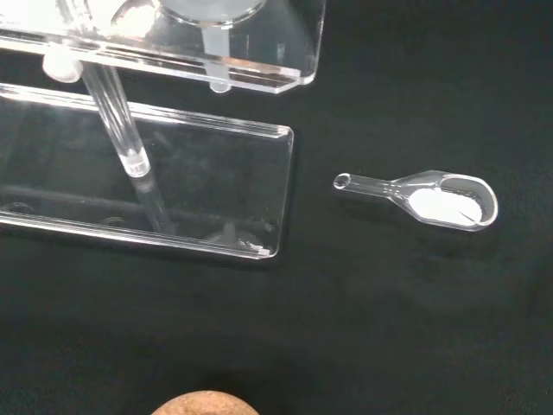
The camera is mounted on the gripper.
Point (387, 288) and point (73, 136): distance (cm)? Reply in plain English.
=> The 3D distance between point (387, 288) and point (73, 136) comes to 23.0cm.
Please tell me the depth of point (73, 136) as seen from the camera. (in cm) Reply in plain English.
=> Point (73, 136) lies at roughly 35.6cm from the camera.
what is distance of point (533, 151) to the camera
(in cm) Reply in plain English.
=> The estimated depth of point (533, 151) from the camera is 37.9cm.
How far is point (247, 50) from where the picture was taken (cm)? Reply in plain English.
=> Point (247, 50) is at a depth of 17.8cm.
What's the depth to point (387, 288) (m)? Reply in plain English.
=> The distance between the lens and point (387, 288) is 0.335m.
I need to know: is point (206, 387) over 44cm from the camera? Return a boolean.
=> False
